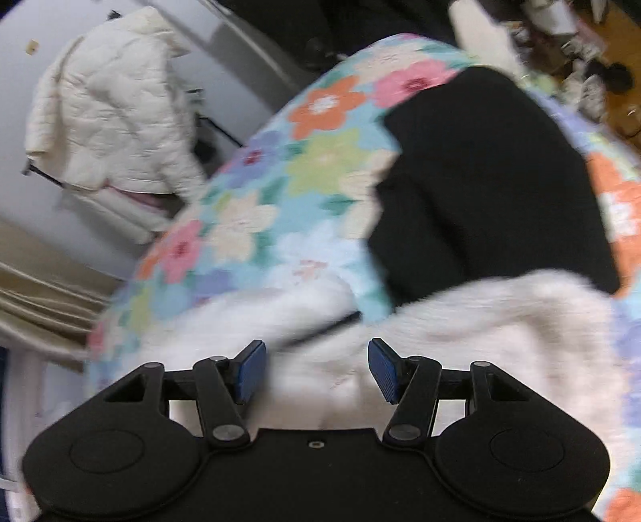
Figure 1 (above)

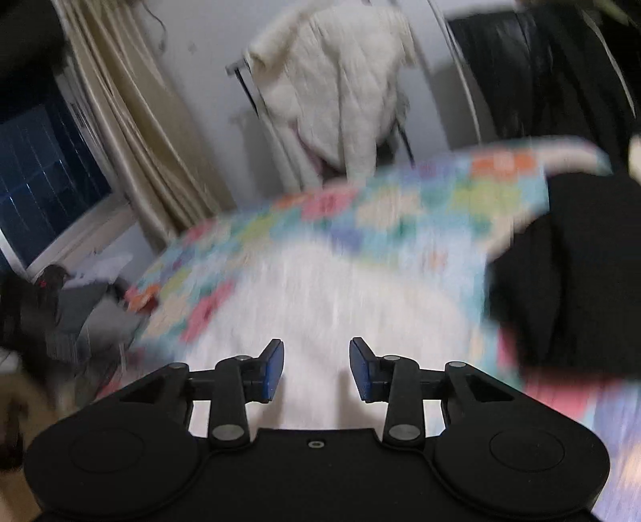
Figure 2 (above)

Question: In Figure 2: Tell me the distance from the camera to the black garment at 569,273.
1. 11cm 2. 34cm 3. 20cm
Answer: 3.

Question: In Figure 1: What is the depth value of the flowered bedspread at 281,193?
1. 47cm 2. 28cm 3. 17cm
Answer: 1.

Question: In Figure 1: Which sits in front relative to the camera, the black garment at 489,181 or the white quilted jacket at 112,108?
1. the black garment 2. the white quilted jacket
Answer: 1.

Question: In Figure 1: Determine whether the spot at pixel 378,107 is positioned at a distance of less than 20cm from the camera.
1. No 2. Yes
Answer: 1.

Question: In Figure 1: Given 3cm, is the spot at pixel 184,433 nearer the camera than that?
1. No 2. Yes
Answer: 1.

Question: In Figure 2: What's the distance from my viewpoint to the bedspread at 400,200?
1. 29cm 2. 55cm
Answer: 2.

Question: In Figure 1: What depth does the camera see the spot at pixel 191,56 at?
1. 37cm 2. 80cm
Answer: 2.

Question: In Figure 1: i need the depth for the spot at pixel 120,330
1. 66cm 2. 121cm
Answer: 1.

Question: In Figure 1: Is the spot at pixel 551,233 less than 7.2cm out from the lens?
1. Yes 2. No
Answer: 2.

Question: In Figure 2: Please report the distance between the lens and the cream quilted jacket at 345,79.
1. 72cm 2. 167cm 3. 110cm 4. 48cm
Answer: 1.

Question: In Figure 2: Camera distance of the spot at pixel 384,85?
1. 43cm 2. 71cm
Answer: 2.

